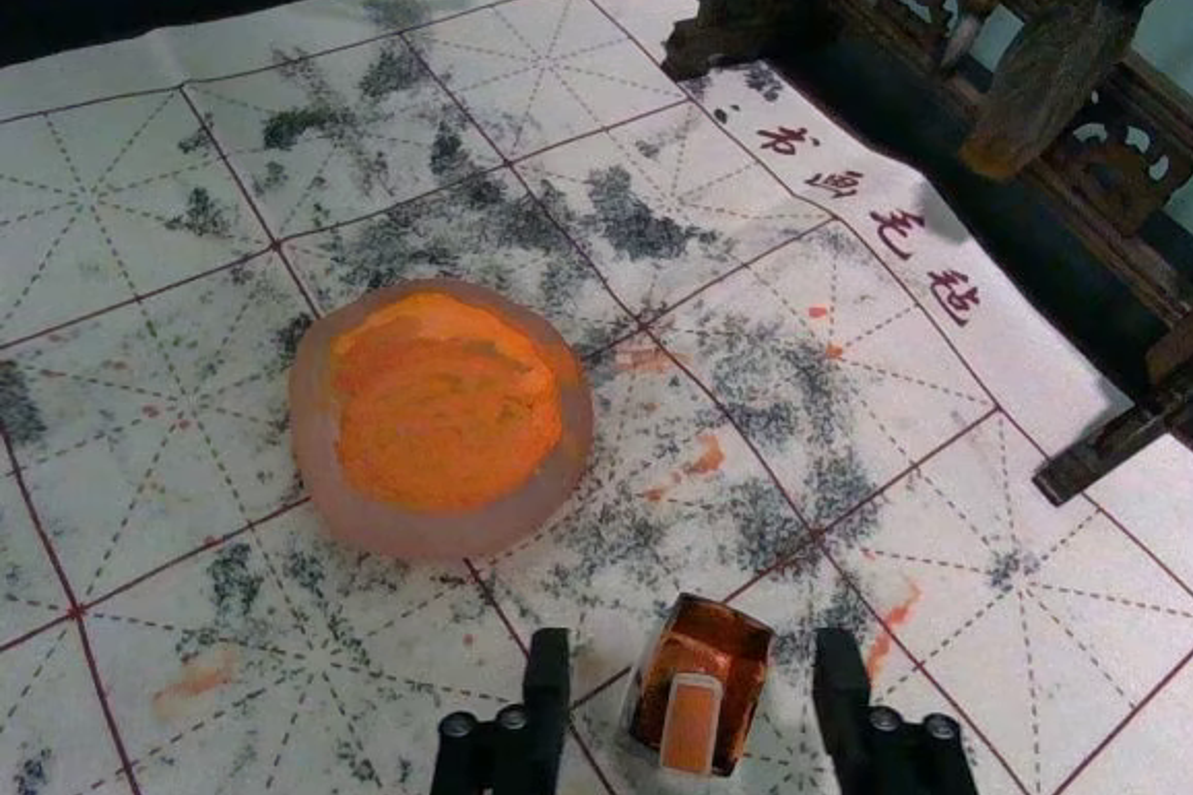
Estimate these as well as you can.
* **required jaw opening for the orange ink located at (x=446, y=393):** 68 mm.
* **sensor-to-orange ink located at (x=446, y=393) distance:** 263 mm.
